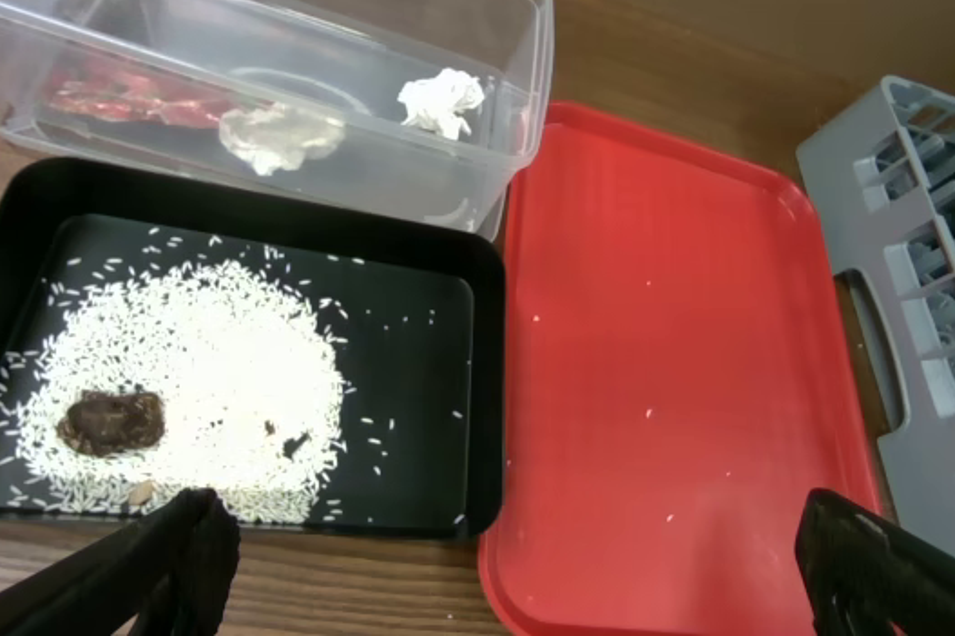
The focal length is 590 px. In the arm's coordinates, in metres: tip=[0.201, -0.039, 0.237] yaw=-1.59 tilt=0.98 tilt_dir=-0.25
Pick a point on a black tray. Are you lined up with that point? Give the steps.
Black tray: at (78, 211)
Where the gripper would land if it went straight down: (360, 587)
Offset right in the image ≈ -0.187 m
Offset up in the image ≈ 0.193 m
Image right, in the arm's axes = (cos(yaw), sin(yaw)) = (cos(-1.59), sin(-1.59)) = (-0.019, -1.000)
Image up, in the arm's axes = (-sin(yaw), cos(yaw)) = (1.000, -0.019)
Move = offset right · image right + offset up · image up = -0.187 · (-0.019, -1.000) + 0.193 · (1.000, -0.019) = (0.197, 0.183) m
Target = tip + move = (0.201, -0.039) + (0.197, 0.183) = (0.398, 0.144) m
Length of the move = √(0.197² + 0.183²) = 0.269 m
Lined up (within 0.02 m)? 0.269 ≥ 0.02, so no
